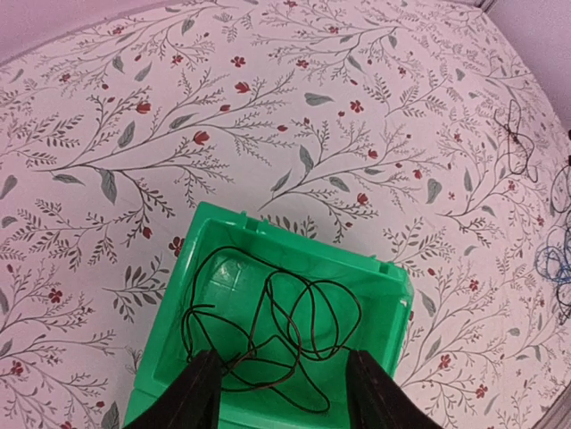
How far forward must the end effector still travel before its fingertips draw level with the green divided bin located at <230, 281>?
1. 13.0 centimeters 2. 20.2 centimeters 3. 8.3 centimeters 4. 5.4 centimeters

1.

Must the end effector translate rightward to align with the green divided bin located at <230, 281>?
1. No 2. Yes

1.

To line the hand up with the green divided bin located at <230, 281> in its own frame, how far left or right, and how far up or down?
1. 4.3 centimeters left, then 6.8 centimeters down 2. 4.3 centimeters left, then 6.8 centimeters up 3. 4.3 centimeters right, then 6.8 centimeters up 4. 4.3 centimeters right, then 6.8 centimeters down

1.

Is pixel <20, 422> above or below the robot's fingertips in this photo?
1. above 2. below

2.

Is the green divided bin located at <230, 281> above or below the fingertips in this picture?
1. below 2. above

2.

